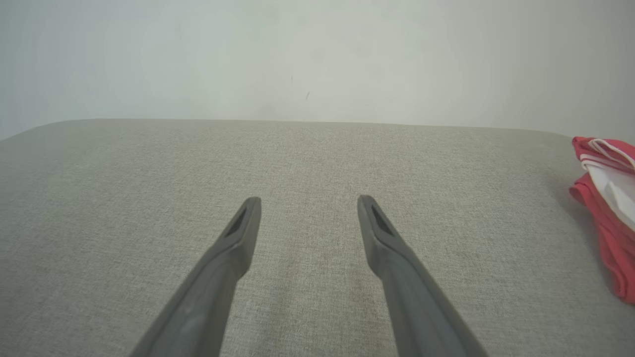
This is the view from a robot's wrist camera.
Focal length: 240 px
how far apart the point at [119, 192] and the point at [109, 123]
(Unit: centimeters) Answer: 27.1 centimeters
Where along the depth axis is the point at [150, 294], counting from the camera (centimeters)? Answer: 16.1 centimeters
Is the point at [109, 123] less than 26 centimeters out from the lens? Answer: nope
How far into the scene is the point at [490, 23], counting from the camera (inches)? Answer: 17.3 inches
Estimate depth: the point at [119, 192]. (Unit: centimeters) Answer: 24.4 centimeters
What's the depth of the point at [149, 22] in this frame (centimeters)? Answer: 51.9 centimeters
